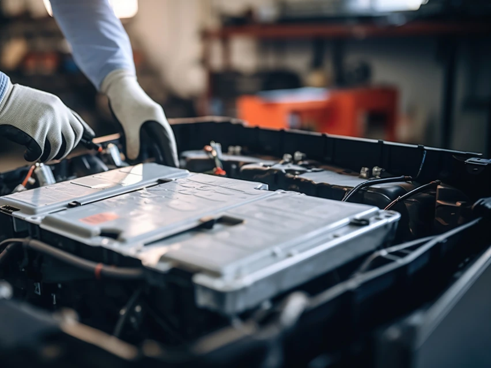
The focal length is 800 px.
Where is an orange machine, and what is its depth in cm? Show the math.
Position in the image: (325, 110)
Edges: (238, 109), (397, 113)
Size in pixels = √((397 − 238)² + (113 − 109)²) = 159 px
True size ≈ 66.5 cm
Depth = focal length × true size / size in pixels = 800 × 66.5 / 159 = 334.6 cm
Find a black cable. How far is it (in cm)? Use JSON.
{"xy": [63, 258], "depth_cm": 99.9}
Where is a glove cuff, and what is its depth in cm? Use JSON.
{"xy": [2, 104], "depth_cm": 131.5}
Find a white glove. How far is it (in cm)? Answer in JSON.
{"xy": [37, 122], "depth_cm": 131.8}
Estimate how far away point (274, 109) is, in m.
3.068
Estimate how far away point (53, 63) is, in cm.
443.8
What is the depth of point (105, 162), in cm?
153.2
